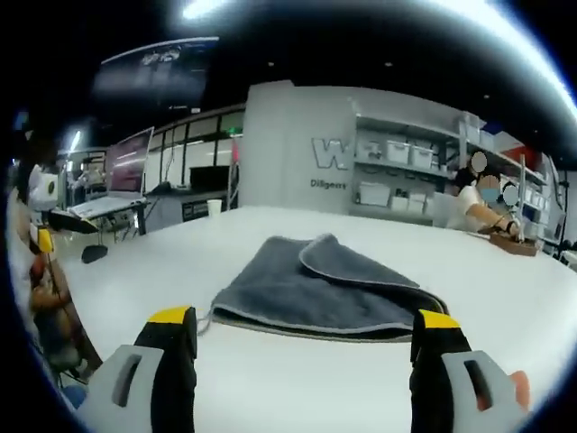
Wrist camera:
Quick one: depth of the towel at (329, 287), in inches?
12.5

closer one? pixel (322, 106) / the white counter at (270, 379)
white counter at (270, 379)

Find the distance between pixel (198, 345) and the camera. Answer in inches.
6.8

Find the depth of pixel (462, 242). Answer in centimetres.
72.1

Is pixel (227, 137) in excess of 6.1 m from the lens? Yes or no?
No

